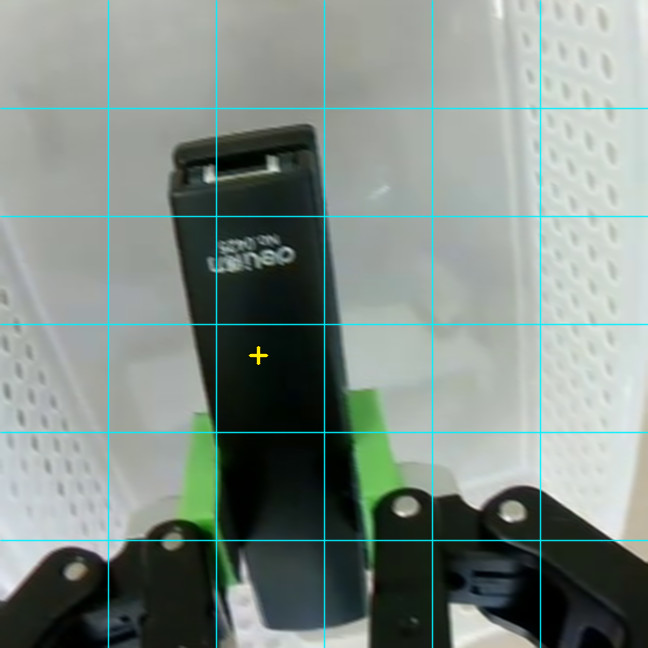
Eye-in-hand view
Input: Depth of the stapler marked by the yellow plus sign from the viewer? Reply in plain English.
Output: From the viewpoint of this photo, the stapler marked by the yellow plus sign is 0.134 m away.
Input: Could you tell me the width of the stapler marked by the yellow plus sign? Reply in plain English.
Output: In reality, the stapler marked by the yellow plus sign is 0.029 m wide.
